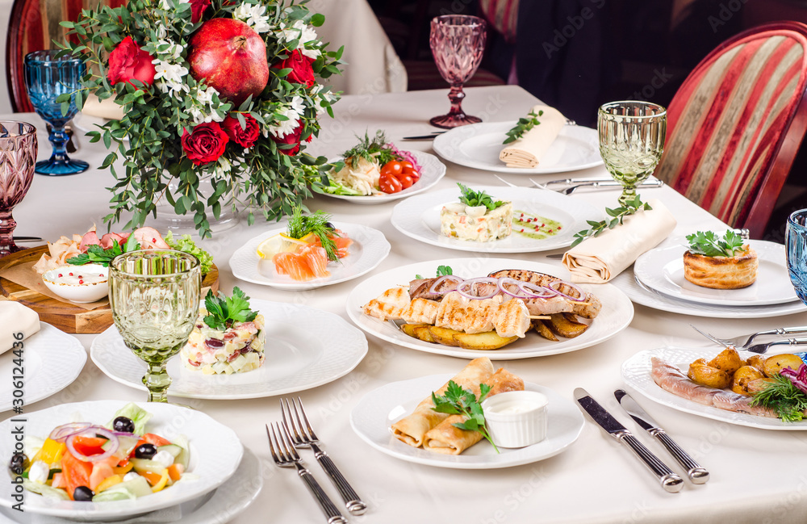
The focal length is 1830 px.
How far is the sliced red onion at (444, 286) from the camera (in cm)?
188.8
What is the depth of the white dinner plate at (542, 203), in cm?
220.4
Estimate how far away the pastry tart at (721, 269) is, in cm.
195.3
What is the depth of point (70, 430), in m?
1.611
